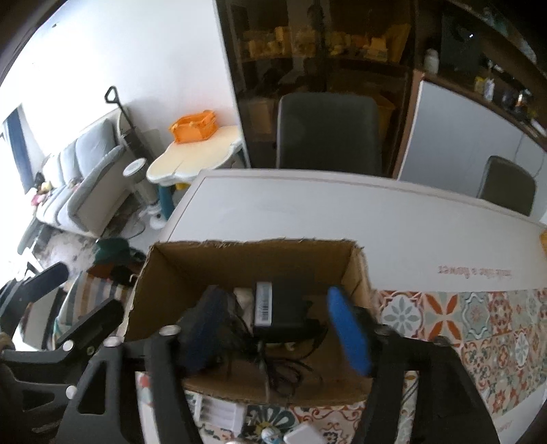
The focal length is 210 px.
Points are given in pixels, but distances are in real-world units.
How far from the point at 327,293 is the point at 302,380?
135 mm

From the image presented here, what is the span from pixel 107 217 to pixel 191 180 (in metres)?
1.07

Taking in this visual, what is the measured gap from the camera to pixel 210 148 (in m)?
1.16

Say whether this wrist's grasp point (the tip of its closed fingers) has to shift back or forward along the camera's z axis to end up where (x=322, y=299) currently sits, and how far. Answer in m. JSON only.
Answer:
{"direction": "forward", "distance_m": 0.178}

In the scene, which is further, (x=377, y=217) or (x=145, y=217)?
(x=145, y=217)

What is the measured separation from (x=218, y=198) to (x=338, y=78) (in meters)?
0.85

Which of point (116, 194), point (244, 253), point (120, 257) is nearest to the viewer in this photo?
point (244, 253)

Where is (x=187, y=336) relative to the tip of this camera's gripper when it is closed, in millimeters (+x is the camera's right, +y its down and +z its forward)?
(-35, 2, -61)

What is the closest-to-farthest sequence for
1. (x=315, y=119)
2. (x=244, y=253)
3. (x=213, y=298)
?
(x=213, y=298), (x=244, y=253), (x=315, y=119)

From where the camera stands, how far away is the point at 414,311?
28.1 cm

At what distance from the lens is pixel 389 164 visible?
106.4 centimetres

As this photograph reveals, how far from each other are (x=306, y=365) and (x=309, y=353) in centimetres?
1.8

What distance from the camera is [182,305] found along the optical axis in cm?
27.8

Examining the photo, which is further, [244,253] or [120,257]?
[120,257]

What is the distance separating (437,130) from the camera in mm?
646

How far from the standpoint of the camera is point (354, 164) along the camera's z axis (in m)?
0.74

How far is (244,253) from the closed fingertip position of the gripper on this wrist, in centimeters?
10.0

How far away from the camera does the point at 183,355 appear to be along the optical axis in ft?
0.20

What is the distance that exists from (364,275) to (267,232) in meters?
0.26

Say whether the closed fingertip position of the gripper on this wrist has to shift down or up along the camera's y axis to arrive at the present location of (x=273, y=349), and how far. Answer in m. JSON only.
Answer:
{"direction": "down", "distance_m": 0.127}

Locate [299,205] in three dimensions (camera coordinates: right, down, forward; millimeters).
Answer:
(49, -65, 450)

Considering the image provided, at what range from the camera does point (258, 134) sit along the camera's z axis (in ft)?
3.68

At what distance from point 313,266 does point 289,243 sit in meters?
0.05

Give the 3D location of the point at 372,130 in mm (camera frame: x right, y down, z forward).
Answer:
(354, -387, 653)

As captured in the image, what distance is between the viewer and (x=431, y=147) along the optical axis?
72.1cm

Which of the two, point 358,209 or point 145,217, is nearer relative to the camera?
point 358,209

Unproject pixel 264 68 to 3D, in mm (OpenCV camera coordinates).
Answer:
(-62, -811, 788)
